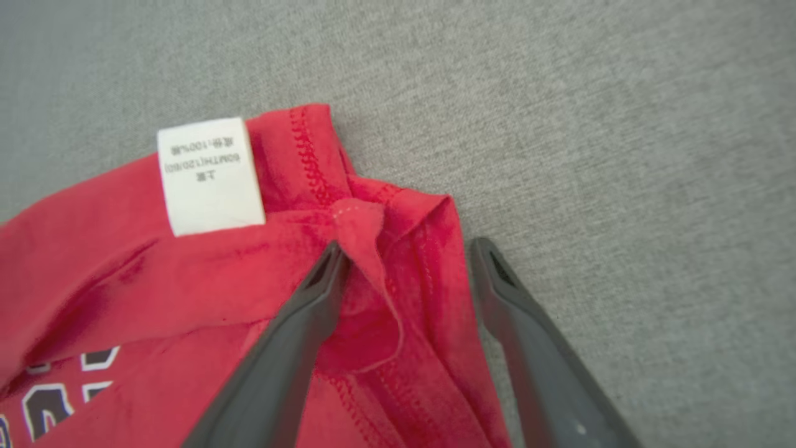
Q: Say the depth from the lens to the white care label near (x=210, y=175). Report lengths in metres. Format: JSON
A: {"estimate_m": 0.094}
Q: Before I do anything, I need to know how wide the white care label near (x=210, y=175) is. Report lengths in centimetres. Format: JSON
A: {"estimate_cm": 2.9}
